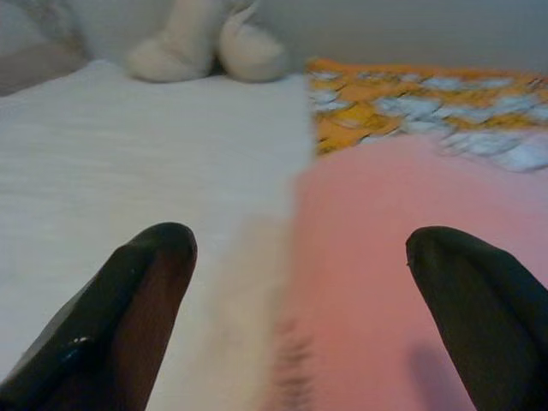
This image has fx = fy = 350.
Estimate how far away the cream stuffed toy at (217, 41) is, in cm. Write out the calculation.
True size: about 38.9 cm
Endpoints: (144, 41), (278, 41)
Size in the image = 278 - 144 = 134 px
Depth = focal length * true size / size in the image = 350 * 38.9 / 134 = 101.6 cm
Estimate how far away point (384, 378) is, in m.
0.14
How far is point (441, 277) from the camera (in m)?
0.09
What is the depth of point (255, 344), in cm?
29.8
